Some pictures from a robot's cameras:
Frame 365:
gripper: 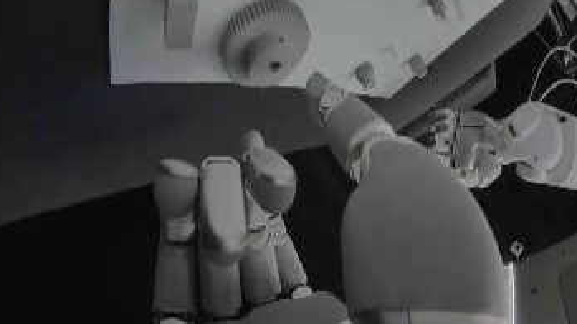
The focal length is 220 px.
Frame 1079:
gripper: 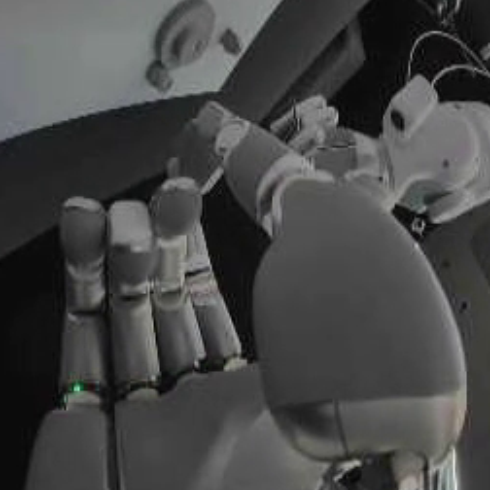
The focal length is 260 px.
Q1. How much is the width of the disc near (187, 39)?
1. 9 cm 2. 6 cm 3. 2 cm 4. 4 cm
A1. 2. 6 cm

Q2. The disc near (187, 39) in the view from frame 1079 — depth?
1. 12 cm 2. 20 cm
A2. 2. 20 cm

